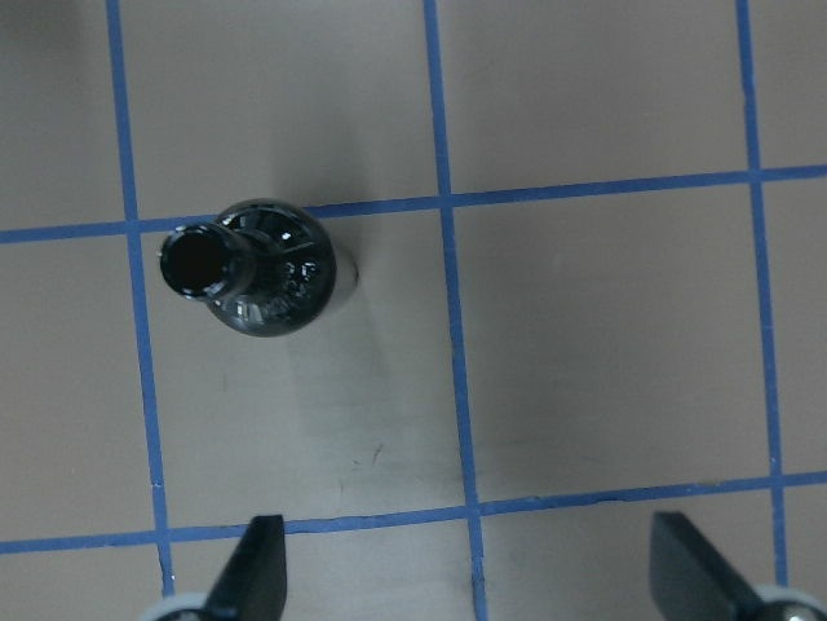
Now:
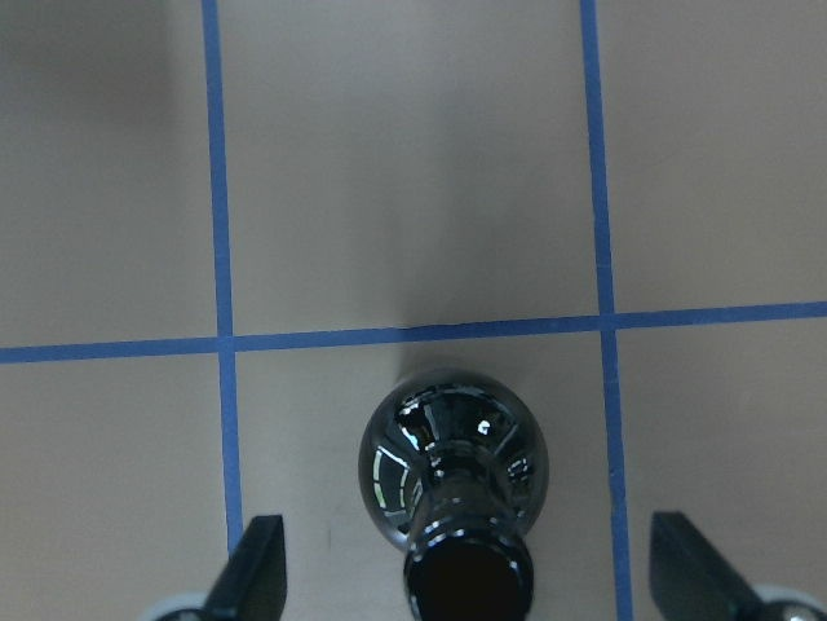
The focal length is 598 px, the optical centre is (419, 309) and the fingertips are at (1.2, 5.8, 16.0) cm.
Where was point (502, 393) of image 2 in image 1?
[310, 222]
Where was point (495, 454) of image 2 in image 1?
[285, 251]
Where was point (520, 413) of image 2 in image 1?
[319, 237]
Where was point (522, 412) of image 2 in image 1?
[322, 237]
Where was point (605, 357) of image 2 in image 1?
[444, 230]
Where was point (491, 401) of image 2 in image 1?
[299, 223]
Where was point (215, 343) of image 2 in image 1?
[123, 226]
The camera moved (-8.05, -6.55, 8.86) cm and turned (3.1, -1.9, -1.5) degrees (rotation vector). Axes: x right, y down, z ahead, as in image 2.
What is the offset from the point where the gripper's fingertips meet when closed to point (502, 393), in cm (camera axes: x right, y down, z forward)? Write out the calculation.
Same point in image 1: (310, 222)
Lens distortion: small
With the camera's turn undone = (310, 222) rotated by (-3.1, 1.9, 1.5) degrees = (333, 253)
Disparity in x = 333 - 502 = -169 px
Pixels from centre = 333 - 419 = -86 px
Depth = (focal length * move right - pixels from centre * move ahead) / disparity = (598 * (-8.05) - (-86) * 8.86) / (-169) = (-4813.9 - (-761.96)) / (-169) = -4051.94 / (-169) = 24.0 cm
Right of the camera = (x - centre x) * depth / focal length = (502 - 419) * 24.0 / 598 = 3.3 cm
Down from the camera = (y - centre y) * depth / focal length = (393 - 309) * 24.0 / 598 = 3.4 cm
From the fingertips = (right, down, depth) - fingertips = (3.3, 3.4, 24.0) - (1.2, 5.8, 16.0) = (2.1, -2.4, 8.0) cm
Between the fingers? no
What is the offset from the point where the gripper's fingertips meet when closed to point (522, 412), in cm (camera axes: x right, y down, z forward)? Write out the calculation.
Same point in image 1: (322, 237)
Lens distortion: small
With the camera's turn undone = (322, 237) rotated by (-3.1, 1.9, 1.5) degrees = (344, 268)
Disparity in x = 344 - 522 = -178 px
Pixels from centre = 344 - 419 = -75 px
Depth = (focal length * move right - pixels from centre * move ahead) / disparity = (598 * (-8.05) - (-75) * 8.86) / (-178) = (-4813.9 - (-664.5)) / (-178) = -4149.4 / (-178) = 23.3 cm
Right of the camera = (x - centre x) * depth / focal length = (522 - 419) * 23.3 / 598 = 4.0 cm
Down from the camera = (y - centre y) * depth / focal length = (412 - 309) * 23.3 / 598 = 4.0 cm
From the fingertips = (right, down, depth) - fingertips = (4.0, 4.0, 23.3) - (1.2, 5.8, 16.0) = (2.8, -1.8, 7.3) cm
Between the fingers? no
